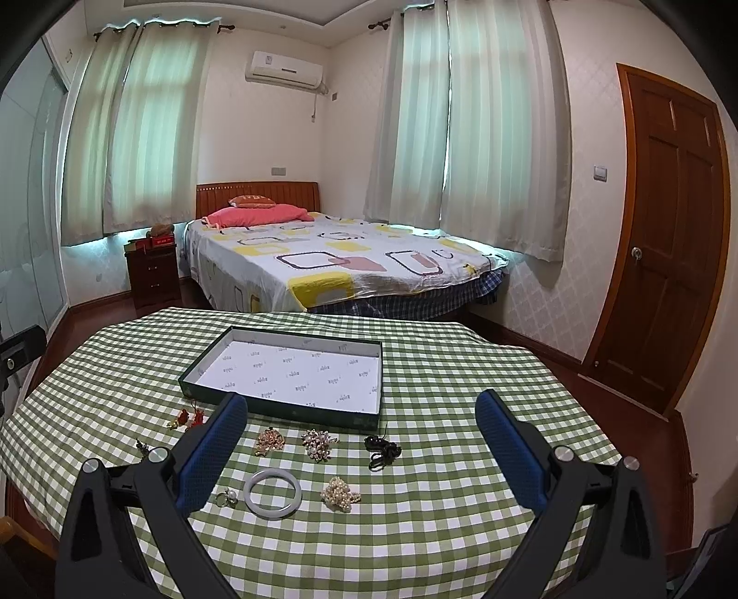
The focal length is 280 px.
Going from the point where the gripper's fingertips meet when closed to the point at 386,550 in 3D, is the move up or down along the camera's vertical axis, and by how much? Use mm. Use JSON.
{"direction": "down", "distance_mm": 206}

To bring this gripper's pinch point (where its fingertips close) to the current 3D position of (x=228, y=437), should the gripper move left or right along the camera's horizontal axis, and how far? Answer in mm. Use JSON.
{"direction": "left", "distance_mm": 50}

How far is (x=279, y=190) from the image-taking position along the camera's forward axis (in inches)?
105.64

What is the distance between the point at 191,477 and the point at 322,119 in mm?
3495

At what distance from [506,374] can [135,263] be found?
8.029ft

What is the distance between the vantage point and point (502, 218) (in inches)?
58.86

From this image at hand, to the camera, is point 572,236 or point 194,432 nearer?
point 194,432

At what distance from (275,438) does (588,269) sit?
1749 mm

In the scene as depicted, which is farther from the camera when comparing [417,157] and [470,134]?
[417,157]

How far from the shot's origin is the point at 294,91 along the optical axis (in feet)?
7.551

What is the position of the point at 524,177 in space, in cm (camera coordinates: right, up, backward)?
(99.2, 84.0, -133.5)

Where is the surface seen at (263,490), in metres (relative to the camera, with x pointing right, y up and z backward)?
(-0.114, -0.207, -0.278)

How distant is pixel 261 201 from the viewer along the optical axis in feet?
7.414

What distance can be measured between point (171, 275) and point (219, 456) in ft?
7.974

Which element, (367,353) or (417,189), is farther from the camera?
(417,189)

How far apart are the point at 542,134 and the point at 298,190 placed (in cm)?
244.0

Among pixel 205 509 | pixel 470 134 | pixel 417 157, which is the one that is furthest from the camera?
pixel 417 157

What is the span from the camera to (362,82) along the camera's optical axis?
2.107 metres

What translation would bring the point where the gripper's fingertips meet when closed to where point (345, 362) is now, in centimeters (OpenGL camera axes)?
(-2.8, -5.2, -41.8)

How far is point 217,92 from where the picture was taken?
71.61 inches

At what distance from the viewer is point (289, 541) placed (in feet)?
0.725

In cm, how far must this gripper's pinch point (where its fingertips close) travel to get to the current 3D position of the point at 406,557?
23.1

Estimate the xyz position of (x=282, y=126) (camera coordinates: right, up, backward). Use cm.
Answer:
(-81.6, 203.4, -244.1)

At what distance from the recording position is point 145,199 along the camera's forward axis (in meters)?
1.776

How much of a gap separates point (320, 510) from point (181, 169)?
2686mm

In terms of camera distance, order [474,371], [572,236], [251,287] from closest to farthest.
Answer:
[474,371]
[251,287]
[572,236]

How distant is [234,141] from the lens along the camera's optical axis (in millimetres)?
2195
